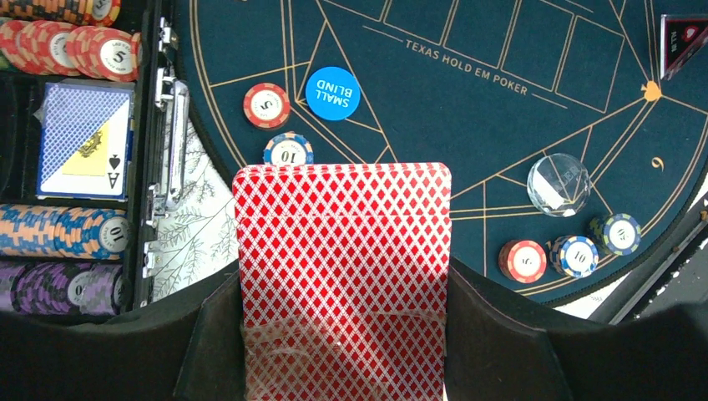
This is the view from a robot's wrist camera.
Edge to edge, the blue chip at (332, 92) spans 5.0 centimetres.
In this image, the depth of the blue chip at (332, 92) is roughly 32.9 centimetres.
